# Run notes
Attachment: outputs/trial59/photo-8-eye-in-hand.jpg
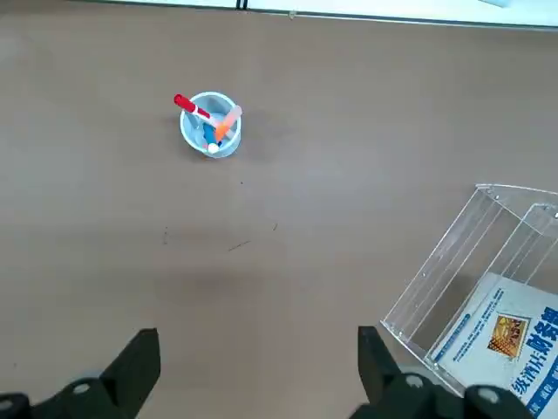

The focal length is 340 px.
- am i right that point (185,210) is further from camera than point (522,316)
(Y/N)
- Y
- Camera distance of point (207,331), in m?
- 0.610 metres
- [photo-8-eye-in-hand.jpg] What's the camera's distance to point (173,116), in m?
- 0.595 metres
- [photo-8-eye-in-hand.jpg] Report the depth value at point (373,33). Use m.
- 0.607 metres
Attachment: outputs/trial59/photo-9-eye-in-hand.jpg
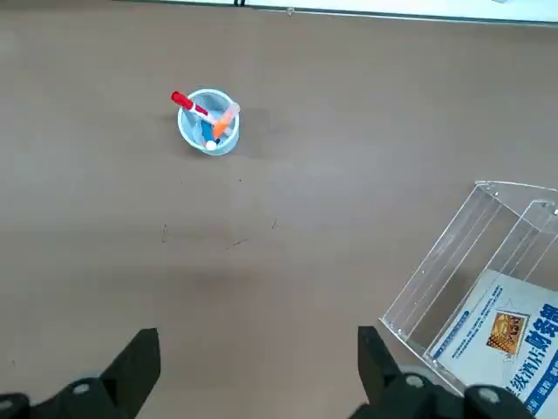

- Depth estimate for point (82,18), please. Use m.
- 0.578 metres
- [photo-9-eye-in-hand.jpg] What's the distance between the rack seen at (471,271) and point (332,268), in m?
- 0.262 metres
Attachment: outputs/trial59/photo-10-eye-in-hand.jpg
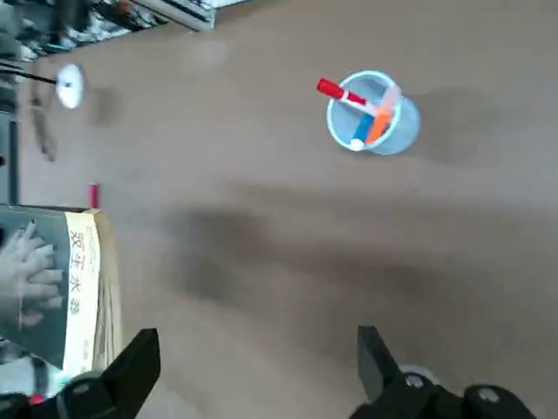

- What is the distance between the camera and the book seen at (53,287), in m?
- 0.384 metres
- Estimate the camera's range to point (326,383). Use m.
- 0.543 metres
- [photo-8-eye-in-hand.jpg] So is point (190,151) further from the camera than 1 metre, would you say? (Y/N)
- N
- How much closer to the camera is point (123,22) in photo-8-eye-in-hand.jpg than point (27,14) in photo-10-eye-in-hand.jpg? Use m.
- 0.551 metres
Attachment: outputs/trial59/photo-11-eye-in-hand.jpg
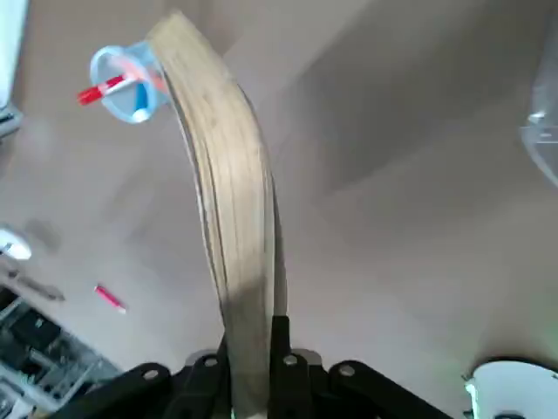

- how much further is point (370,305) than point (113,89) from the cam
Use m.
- 0.209 metres
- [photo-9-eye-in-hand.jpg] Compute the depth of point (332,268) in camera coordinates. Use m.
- 0.617 metres
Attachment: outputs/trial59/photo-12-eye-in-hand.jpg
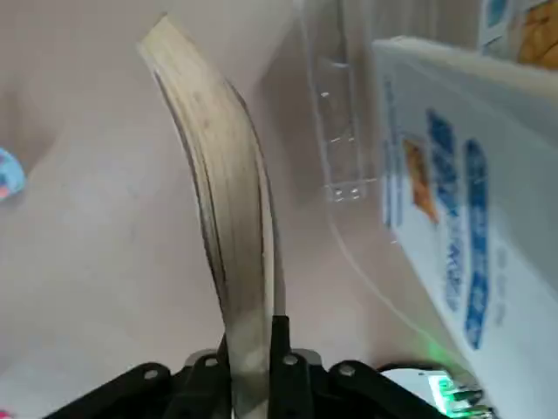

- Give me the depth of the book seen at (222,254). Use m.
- 0.106 metres
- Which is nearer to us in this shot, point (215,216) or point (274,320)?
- point (215,216)
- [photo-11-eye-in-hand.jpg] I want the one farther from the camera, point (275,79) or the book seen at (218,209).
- point (275,79)
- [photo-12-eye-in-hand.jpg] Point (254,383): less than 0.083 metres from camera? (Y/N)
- N
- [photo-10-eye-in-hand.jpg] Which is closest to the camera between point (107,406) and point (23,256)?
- point (107,406)
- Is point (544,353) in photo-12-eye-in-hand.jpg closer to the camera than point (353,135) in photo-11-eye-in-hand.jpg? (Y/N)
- Y
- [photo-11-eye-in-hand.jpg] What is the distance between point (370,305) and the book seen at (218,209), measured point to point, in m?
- 0.584 metres
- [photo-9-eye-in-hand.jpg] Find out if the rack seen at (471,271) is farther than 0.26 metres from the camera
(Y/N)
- Y
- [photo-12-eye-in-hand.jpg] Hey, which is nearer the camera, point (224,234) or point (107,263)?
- point (224,234)
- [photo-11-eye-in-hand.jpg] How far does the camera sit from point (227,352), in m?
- 0.117 metres
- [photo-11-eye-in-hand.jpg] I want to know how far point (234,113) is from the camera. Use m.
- 0.113 metres
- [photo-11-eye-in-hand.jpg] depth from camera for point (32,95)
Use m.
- 0.643 metres
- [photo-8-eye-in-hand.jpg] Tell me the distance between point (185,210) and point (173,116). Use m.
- 0.166 metres
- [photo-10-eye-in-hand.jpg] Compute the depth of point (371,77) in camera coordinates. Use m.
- 0.388 metres
